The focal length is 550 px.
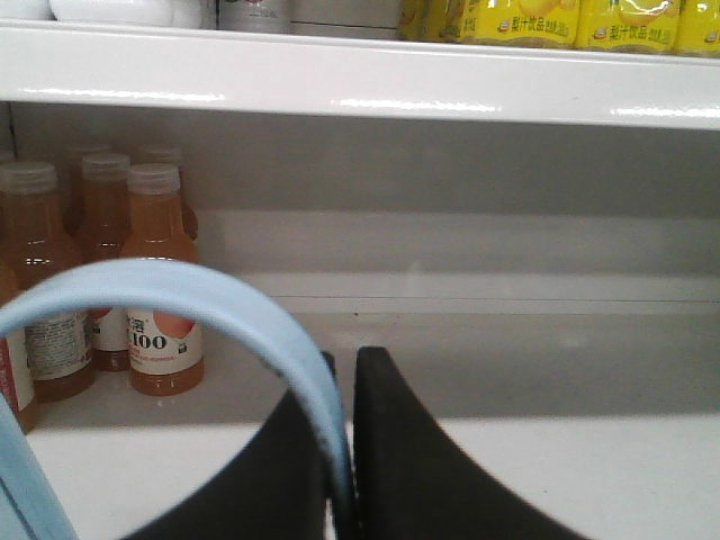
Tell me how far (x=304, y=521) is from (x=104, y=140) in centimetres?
58.7

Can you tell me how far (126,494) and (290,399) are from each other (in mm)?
349

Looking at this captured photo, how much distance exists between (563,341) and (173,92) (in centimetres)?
52.4

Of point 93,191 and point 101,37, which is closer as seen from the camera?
point 101,37

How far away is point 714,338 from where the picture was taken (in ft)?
2.15

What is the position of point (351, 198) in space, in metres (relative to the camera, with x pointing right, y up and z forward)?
(0.009, 0.055, 0.617)

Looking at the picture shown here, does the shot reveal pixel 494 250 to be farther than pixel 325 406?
Yes

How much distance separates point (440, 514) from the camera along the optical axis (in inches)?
2.48

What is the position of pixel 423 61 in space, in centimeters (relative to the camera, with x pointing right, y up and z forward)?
(3.4, 8.0, 23.9)

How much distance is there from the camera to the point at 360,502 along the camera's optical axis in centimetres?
9.3

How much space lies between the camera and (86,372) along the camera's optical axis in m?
0.49

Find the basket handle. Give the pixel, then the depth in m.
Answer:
[192,297], 0.097 m

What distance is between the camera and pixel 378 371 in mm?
102

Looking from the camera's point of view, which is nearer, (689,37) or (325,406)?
(325,406)

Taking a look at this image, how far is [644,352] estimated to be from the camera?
0.61 metres

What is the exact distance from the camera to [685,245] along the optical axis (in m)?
0.67

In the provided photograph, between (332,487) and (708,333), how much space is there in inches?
28.56

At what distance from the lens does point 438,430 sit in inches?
3.36
